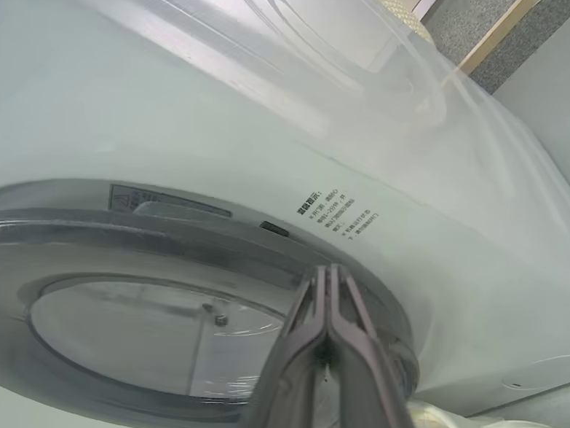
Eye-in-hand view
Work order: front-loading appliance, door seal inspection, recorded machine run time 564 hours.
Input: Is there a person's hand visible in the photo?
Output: No, there is no person's hand visible in the photo.
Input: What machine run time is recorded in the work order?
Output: The recorded machine run time is 564 hours.
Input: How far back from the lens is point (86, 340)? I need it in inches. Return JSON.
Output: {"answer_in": 16.8}
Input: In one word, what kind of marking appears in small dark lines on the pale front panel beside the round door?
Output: Text
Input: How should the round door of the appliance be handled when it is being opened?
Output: It should be pulled gently by its rim and swung along its hinge without being forced.
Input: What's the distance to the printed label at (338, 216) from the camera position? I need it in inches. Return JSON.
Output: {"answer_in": 8.9}
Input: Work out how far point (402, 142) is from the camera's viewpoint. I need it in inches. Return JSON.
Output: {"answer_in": 9.8}
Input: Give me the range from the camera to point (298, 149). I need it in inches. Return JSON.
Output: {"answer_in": 7.6}
